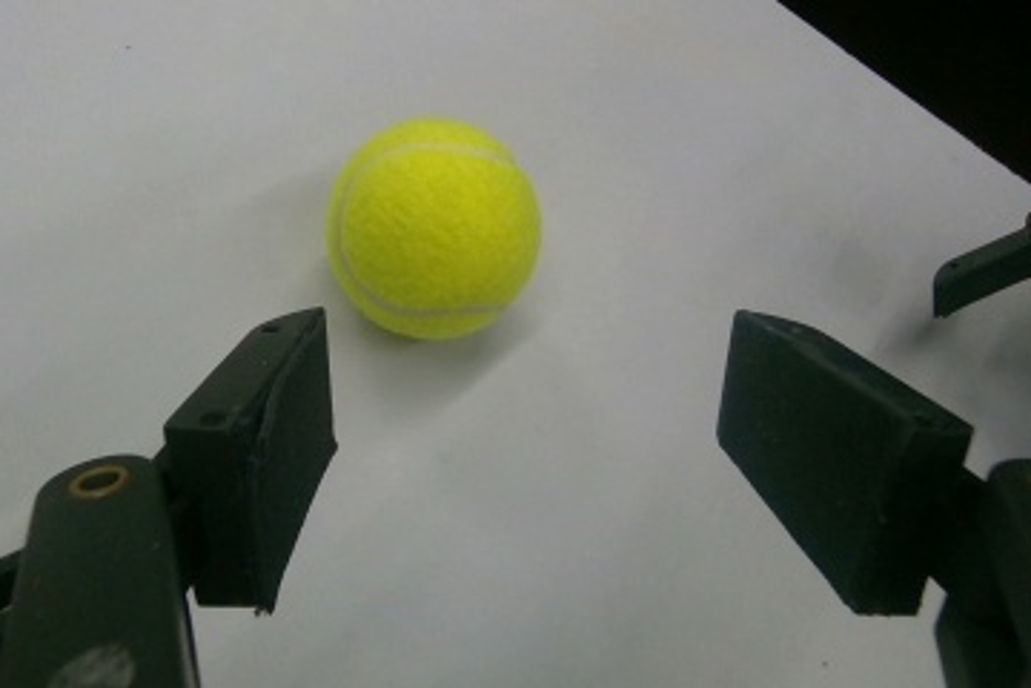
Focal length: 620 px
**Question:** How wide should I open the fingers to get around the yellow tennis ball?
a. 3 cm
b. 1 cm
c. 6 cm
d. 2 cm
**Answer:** c.

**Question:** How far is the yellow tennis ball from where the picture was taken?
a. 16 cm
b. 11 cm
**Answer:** a.

